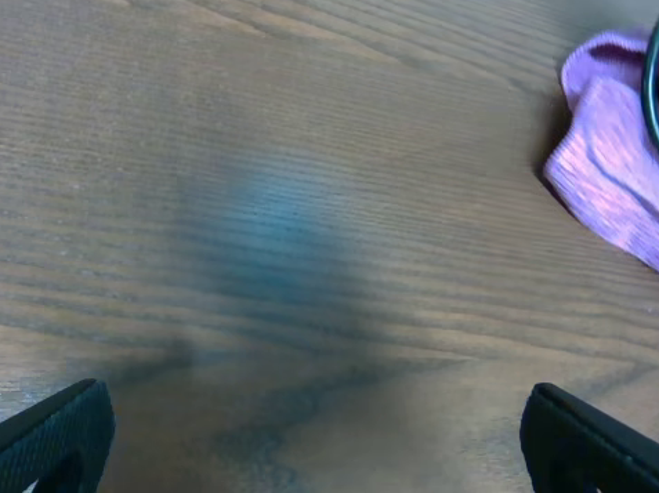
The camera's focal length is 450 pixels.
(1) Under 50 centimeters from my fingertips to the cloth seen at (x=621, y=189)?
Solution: Yes.
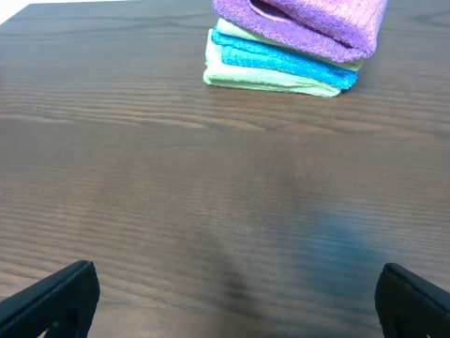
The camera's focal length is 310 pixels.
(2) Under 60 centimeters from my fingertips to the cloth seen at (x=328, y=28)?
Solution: Yes.
